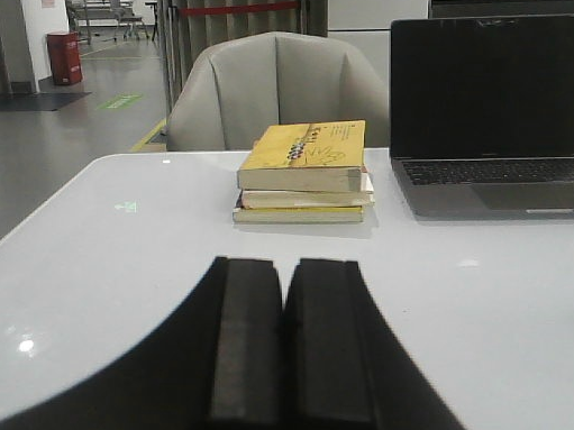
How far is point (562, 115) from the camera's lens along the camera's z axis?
796 millimetres

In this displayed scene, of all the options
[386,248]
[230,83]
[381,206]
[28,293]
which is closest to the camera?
[28,293]

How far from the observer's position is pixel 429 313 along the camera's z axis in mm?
476

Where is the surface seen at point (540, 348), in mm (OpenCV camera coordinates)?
(191, 100, 430)

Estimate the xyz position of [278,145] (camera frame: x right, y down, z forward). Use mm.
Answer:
(-12, -90, 706)

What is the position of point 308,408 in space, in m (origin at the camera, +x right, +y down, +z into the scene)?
(0.003, 0.025, 0.074)

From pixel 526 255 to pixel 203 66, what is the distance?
756mm

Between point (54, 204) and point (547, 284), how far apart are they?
59.3 centimetres

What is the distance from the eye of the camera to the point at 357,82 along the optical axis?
1.111m

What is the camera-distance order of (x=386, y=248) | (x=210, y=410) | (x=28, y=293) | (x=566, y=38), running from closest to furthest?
(x=210, y=410)
(x=28, y=293)
(x=386, y=248)
(x=566, y=38)

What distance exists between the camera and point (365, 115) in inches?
43.01

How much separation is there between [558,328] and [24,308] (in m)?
0.454

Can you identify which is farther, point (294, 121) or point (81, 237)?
point (294, 121)

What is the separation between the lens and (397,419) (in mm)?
73

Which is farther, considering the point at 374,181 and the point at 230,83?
the point at 230,83

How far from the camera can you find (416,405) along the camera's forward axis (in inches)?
2.99

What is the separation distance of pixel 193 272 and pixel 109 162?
0.435 meters

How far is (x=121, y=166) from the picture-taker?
34.75 inches

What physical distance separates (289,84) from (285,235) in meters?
0.633

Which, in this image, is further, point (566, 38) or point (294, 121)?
point (294, 121)

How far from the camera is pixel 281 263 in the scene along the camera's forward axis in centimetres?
56.5

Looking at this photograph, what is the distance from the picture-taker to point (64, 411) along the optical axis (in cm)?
6.7
